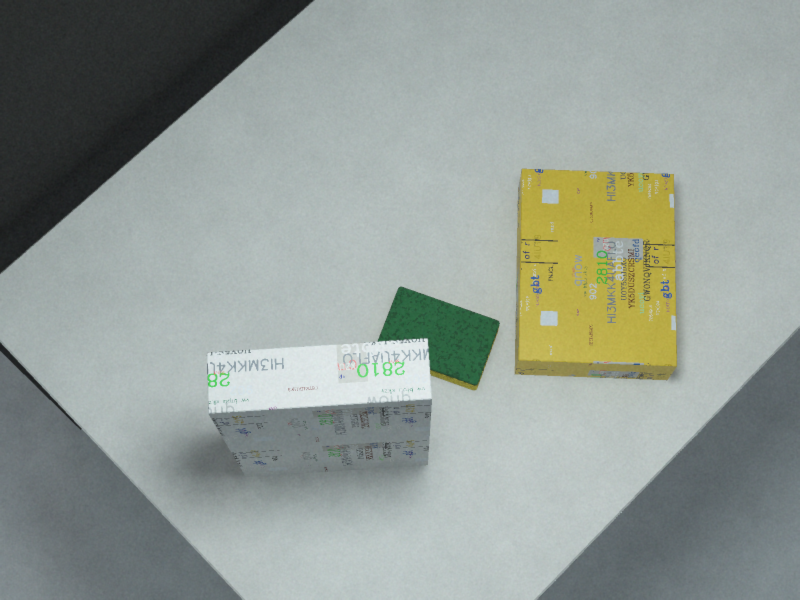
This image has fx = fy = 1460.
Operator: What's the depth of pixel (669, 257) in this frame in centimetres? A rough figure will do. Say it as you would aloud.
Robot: One hundred fifty-two centimetres.
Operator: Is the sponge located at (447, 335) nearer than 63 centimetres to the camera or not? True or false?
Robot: False.
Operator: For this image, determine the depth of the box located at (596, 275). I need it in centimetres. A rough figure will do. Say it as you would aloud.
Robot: One hundred fifty-two centimetres.
